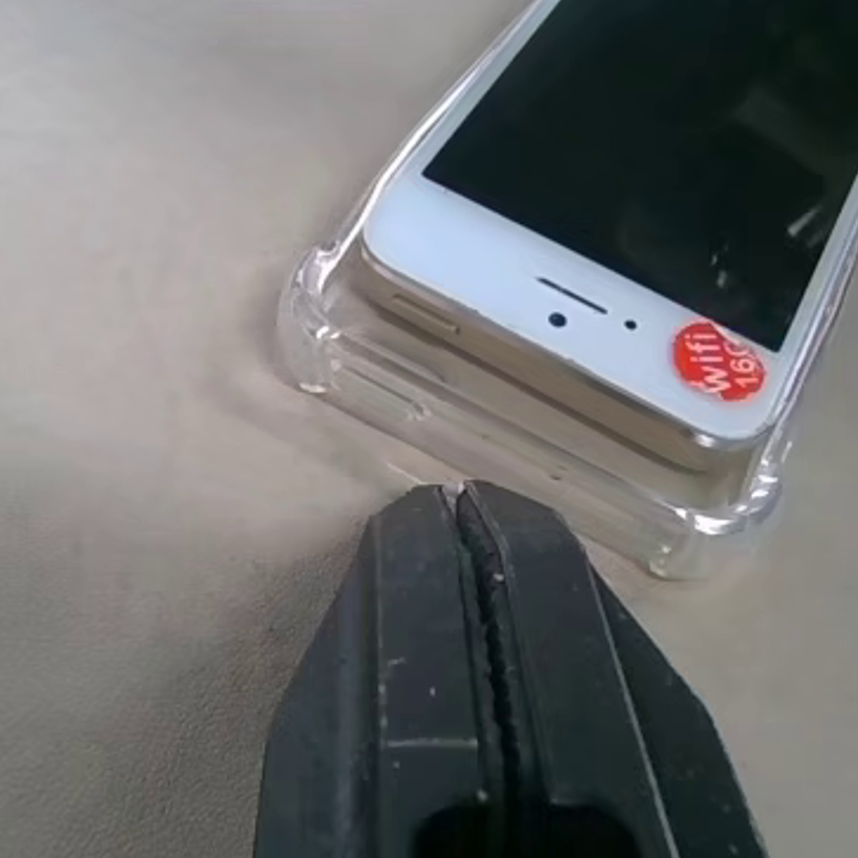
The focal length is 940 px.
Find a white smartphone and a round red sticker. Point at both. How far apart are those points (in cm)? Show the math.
White smartphone: at (677, 126), depth: about 12.8 cm
Round red sticker: at (719, 358), depth: about 10.9 cm
Gap across the image: about 3.5 cm
Depth gap = 12.8 - 10.9 = 1.9 cm
Straight-line distance = sqrt(gap across the image^2 + depth gap^2) = sqrt(3.5^2 + 1.9^2) = 4.0 cm
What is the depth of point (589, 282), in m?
0.112
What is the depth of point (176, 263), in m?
0.119
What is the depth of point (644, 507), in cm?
10.6
